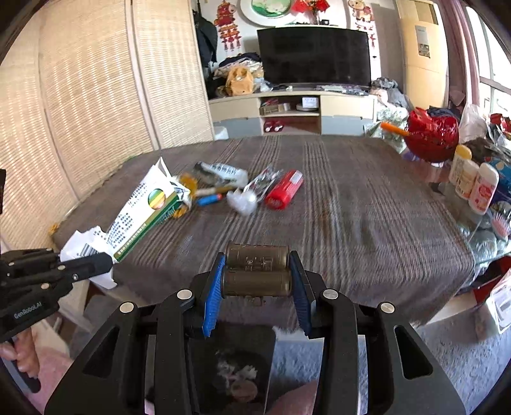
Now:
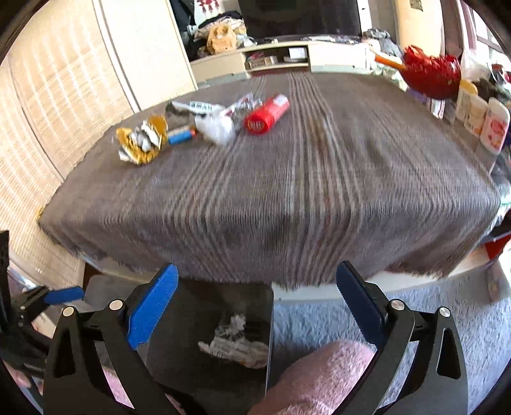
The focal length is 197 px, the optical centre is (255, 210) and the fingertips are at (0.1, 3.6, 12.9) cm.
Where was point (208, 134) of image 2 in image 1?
[236, 206]
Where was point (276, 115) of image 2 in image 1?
[292, 193]
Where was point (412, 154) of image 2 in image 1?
[398, 232]
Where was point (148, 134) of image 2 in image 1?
[180, 193]
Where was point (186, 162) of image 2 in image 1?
[215, 227]
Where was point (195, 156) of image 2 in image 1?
[223, 222]
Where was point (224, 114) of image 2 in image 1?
[249, 187]
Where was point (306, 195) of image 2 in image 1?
[310, 271]
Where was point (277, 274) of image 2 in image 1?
[280, 321]
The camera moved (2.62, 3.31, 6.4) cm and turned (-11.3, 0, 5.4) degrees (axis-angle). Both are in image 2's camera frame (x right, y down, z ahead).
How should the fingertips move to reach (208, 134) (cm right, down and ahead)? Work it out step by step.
In image 1: (236, 206)
Lens distortion: too large to triangulate
Depth by eye: about 21.5 cm
Right of the camera: about -5.5 cm
Down from the camera: about -8.9 cm
Offset = (right, down, depth) - fingertips = (-5.5, -8.9, 21.5) - (0.1, 3.6, 12.9) = (-5.6, -12.5, 8.6) cm
Would the fingertips close on that exact spot? no
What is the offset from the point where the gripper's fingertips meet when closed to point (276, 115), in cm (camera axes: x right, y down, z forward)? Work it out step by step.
In image 1: (292, 193)
Lens distortion: too large to triangulate
Depth by eye: about 23.9 cm
Right of the camera: about 2.9 cm
Down from the camera: about -12.5 cm
Offset = (right, down, depth) - fingertips = (2.9, -12.5, 23.9) - (0.1, 3.6, 12.9) = (2.8, -16.1, 11.0) cm
Would the fingertips close on that exact spot? no
